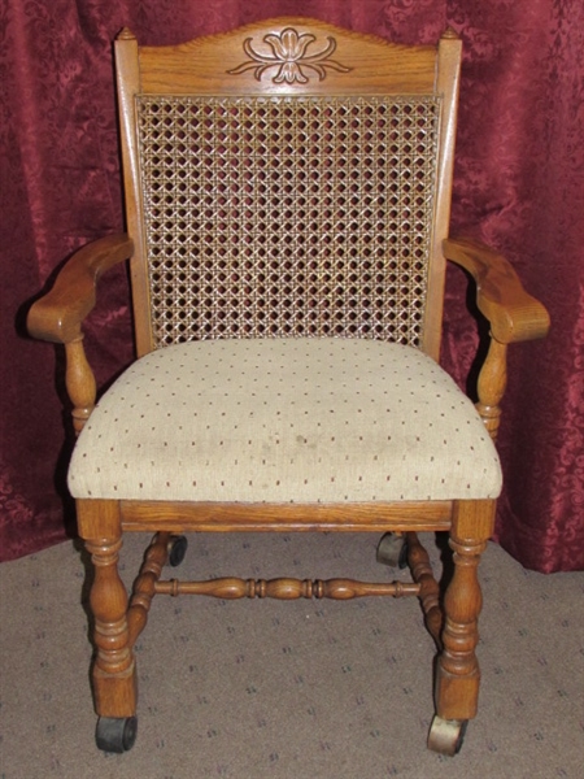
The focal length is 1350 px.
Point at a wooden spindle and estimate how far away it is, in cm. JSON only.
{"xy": [287, 587], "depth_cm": 195.4}
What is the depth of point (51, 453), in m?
2.308
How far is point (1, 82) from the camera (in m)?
2.036
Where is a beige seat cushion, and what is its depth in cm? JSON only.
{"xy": [283, 425], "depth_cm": 170.6}
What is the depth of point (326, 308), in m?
2.075
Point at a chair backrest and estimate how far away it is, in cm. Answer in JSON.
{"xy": [287, 183], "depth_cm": 202.6}
